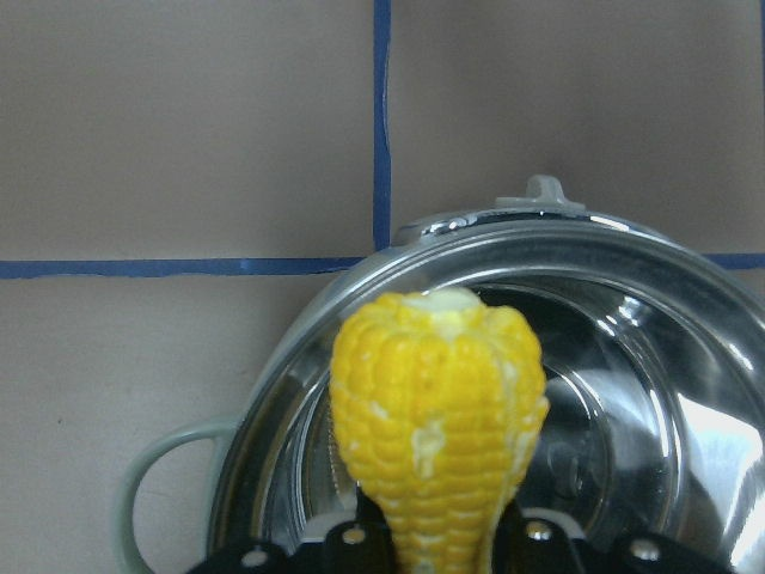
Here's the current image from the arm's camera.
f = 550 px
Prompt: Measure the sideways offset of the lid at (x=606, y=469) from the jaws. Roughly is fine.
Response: right: 4 inches

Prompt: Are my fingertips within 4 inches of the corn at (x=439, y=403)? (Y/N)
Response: Y

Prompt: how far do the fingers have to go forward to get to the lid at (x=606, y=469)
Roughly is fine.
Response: around 4 inches

